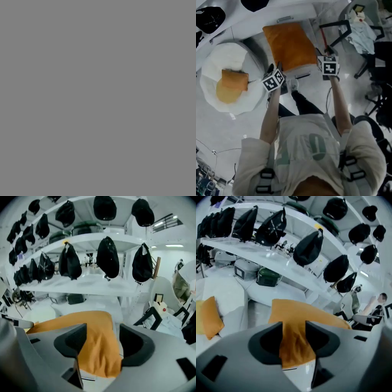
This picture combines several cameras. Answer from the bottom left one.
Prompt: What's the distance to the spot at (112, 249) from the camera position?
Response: Somewhere near 24 cm.

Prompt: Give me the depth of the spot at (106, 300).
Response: I'd say 102 cm.

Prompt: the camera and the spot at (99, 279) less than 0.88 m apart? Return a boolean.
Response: True

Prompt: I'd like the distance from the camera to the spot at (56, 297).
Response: Roughly 85 cm.

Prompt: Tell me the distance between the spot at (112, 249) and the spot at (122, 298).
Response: Looks like 88 cm.

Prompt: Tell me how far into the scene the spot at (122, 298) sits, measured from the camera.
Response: It's about 98 cm away.

